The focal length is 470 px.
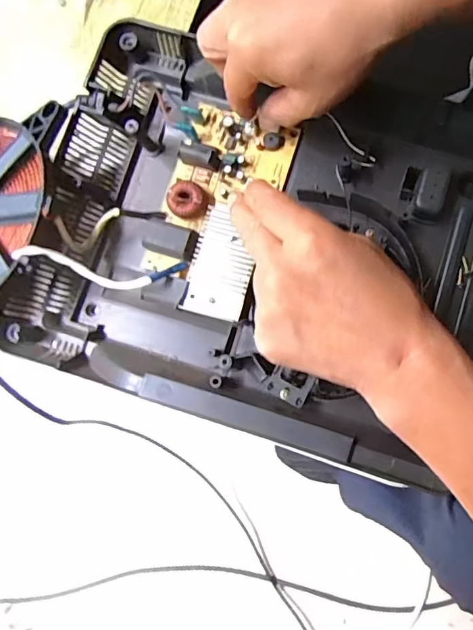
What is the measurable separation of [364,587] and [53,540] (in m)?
0.539

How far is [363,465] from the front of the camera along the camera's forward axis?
0.310m

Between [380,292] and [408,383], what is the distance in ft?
0.168

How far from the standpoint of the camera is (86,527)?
35.08 inches

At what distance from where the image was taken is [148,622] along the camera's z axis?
83.7 cm

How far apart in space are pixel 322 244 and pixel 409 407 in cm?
10.0

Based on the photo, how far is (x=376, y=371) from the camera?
0.242m

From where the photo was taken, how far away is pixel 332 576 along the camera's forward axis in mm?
782

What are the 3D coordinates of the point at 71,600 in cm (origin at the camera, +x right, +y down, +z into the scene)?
(-25.2, 46.7, 86.0)

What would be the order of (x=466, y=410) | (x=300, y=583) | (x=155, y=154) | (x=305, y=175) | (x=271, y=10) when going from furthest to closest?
(x=300, y=583) → (x=155, y=154) → (x=305, y=175) → (x=271, y=10) → (x=466, y=410)

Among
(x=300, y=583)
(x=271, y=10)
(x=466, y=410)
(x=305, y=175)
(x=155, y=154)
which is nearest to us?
(x=466, y=410)

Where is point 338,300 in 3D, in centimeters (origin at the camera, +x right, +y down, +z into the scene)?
(5.6, -0.8, 23.5)

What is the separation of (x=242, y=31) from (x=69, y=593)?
35.39 inches

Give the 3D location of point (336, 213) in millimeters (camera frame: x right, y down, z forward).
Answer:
(84, -82, 358)

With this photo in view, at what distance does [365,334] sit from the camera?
236 mm

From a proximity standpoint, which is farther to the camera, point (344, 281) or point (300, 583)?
point (300, 583)

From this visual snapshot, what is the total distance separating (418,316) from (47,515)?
0.873m

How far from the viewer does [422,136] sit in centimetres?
33.5

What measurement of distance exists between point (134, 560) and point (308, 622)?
308mm

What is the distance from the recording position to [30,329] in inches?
15.91

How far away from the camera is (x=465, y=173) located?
1.115ft

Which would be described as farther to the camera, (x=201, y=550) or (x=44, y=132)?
(x=201, y=550)
